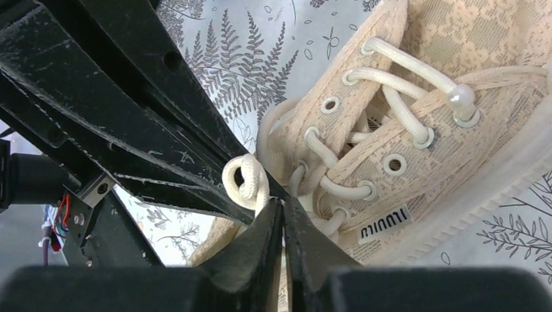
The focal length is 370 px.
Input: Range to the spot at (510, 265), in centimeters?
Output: About 16 cm.
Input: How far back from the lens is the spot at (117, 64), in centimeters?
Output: About 14 cm.
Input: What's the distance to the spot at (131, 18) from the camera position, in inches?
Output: About 5 in.
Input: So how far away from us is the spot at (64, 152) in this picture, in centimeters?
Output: About 16 cm.
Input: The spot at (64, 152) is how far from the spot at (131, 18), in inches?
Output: About 3 in.
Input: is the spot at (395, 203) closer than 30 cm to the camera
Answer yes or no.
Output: Yes.
